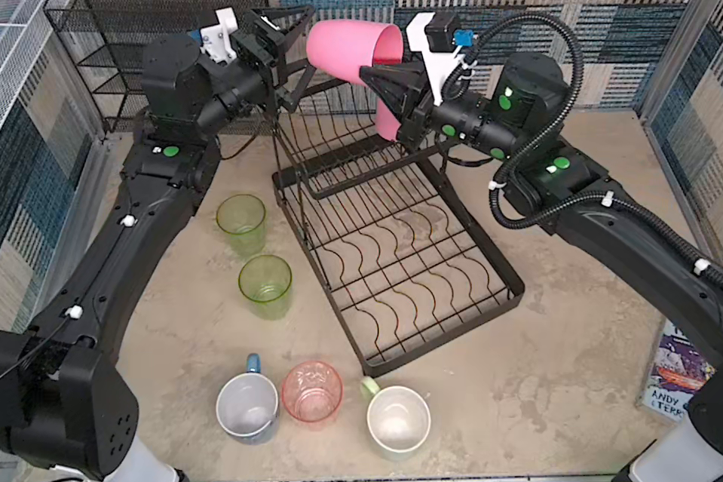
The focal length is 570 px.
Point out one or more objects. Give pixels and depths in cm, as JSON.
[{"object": "pink translucent glass cup", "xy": [312, 390], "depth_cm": 86.2}, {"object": "white blue-handled mug", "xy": [246, 403], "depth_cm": 82.9}]
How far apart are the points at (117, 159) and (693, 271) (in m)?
1.047
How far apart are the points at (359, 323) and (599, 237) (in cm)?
48.2
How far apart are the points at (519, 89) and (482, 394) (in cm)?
53.0
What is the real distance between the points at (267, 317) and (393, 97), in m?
0.462
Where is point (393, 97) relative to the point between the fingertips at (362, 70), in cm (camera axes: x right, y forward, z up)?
3.6, -0.1, -3.2
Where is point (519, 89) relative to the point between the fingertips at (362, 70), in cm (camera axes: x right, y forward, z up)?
14.5, -13.7, -4.2
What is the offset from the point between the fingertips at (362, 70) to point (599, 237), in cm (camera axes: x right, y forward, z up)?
21.9, -13.7, -18.1
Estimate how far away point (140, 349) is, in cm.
91.1
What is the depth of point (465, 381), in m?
0.880
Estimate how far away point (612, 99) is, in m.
1.265
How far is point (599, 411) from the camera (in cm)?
85.1
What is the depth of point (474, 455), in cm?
81.5
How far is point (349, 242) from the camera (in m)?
1.015
